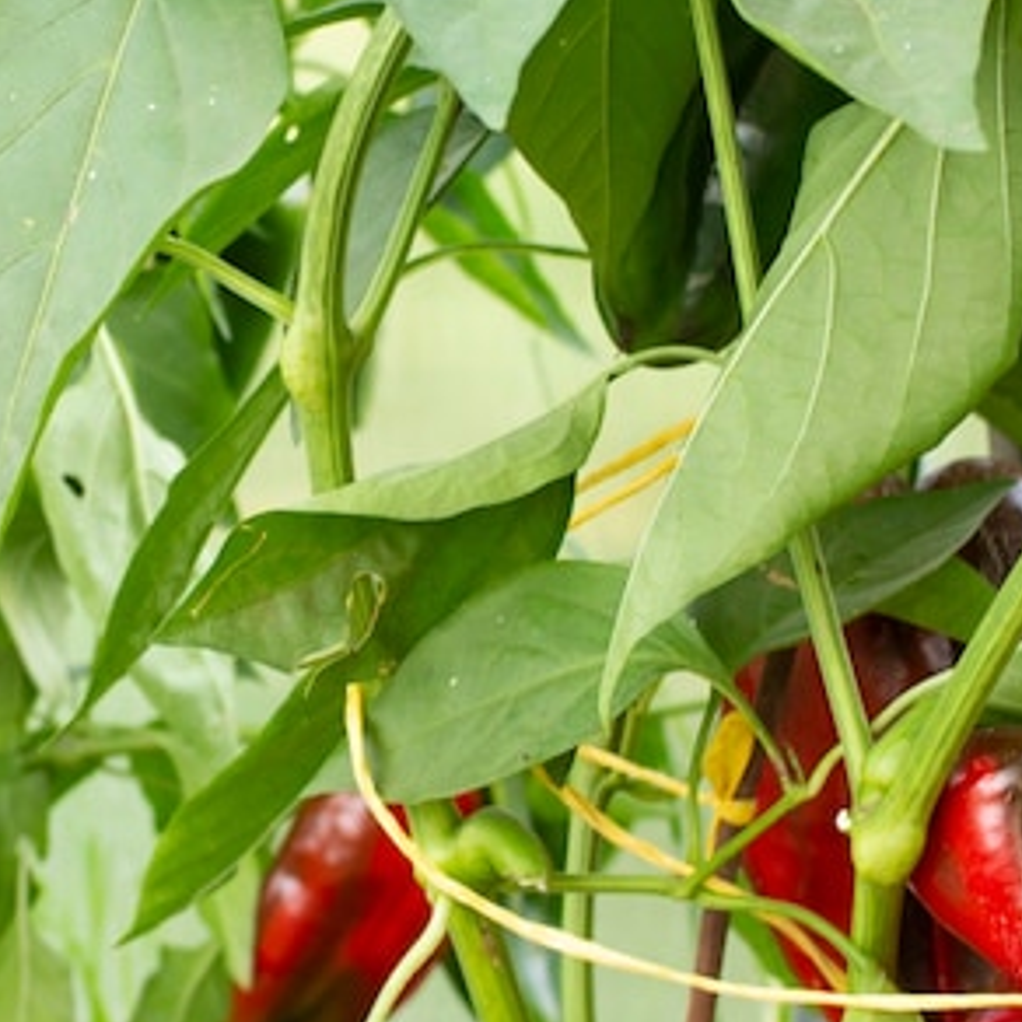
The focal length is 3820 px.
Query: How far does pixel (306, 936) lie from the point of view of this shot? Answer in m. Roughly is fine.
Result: About 0.98 metres.
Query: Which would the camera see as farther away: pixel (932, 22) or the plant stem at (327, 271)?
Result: The plant stem at (327, 271) is deeper.
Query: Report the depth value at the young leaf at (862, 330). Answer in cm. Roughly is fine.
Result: Close to 54 centimetres.
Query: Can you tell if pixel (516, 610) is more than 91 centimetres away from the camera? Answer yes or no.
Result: no
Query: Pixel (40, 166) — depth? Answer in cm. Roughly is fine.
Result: Maybe 56 centimetres.
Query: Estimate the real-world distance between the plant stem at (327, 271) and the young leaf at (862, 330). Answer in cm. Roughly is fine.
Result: Around 11 centimetres.
